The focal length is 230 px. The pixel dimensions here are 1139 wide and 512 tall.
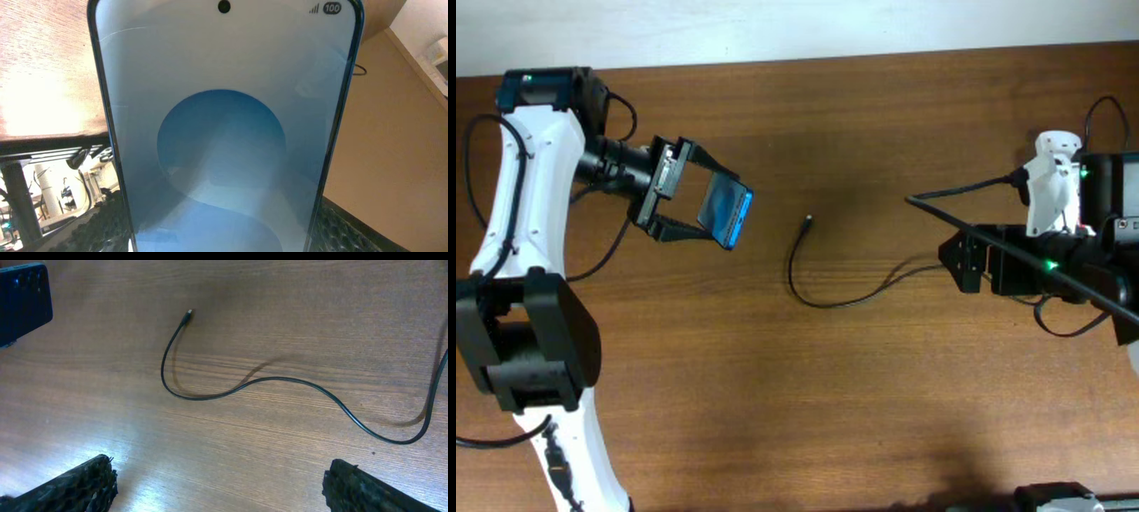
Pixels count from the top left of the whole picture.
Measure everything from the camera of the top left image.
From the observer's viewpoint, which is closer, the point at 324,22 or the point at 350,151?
the point at 324,22

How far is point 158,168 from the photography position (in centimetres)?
7.8

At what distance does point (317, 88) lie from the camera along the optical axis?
0.067 m

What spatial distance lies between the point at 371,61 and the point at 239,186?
95.1 centimetres

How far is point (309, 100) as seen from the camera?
6.9cm

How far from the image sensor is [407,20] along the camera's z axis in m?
0.683

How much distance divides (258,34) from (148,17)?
3.0 centimetres

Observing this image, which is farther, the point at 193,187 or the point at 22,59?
the point at 22,59

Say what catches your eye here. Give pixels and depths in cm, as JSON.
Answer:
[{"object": "phone", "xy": [220, 126], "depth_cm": 7.3}]

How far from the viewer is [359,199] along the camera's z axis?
807 millimetres

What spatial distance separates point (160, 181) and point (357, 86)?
0.931 meters

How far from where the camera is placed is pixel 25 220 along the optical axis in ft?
1.144

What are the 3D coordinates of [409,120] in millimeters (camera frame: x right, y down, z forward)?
(634, -22, 771)

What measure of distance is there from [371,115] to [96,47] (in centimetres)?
93.9

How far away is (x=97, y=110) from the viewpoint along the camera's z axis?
38.6 cm

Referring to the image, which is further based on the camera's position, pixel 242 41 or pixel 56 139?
pixel 56 139

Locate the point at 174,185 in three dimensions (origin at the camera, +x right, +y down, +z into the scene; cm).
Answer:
(-1.8, 2.1, 8.1)

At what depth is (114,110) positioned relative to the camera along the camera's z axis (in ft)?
0.232
